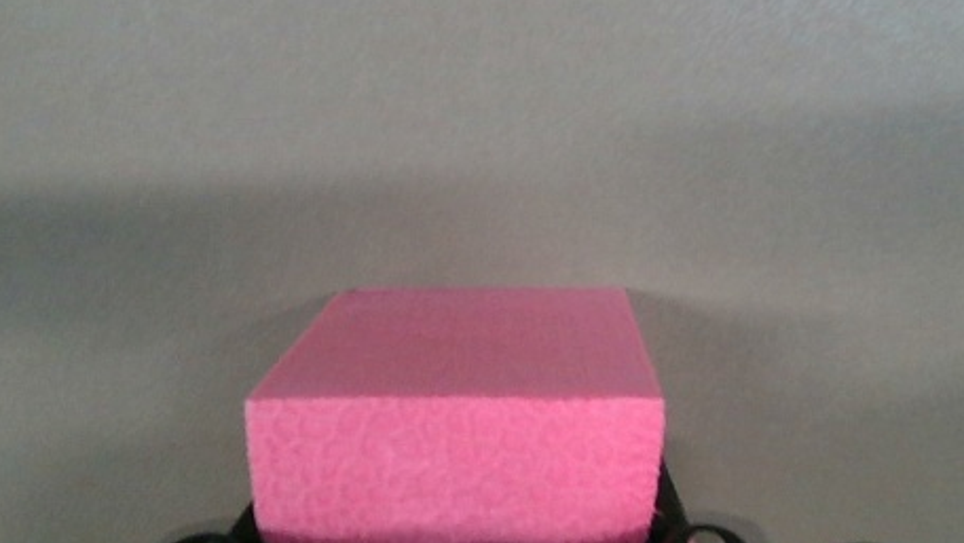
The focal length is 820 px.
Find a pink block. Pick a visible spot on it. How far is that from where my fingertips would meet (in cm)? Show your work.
Where the fingertips would meet: at (475, 461), depth ≈ 16.4 cm
Pink block: at (455, 444), depth ≈ 11.4 cm
Forward = object depth - fingertip depth = 11.4 - 16.4 = -5.0 cm
Right of the fingertips ≈ 0.1 cm
Down from the fingertips ≈ -2.1 cm
Distance = √(forward² + right² + down²) = √((-5.0)² + 0.1² + (-2.1)²) = 5.4 cm
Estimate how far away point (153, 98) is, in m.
0.166
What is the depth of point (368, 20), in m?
0.164
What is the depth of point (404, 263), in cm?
17.0
